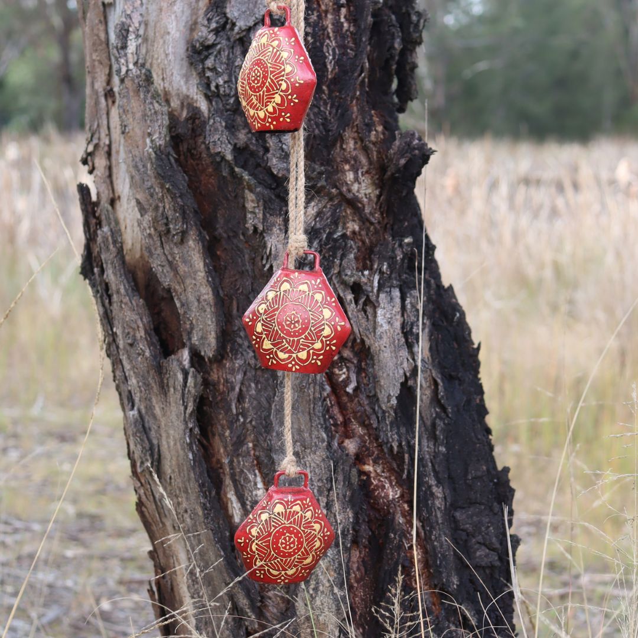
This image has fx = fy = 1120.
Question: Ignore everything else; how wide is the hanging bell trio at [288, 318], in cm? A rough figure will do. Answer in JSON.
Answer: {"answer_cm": 9}

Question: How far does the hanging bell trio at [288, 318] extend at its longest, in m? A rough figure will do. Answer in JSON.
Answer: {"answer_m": 0.49}

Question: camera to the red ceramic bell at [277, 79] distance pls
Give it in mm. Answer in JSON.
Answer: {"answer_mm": 930}

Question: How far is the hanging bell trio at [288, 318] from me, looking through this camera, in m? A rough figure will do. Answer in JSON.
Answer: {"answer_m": 0.95}

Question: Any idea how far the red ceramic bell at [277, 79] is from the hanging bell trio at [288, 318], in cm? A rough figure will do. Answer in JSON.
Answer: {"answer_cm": 20}

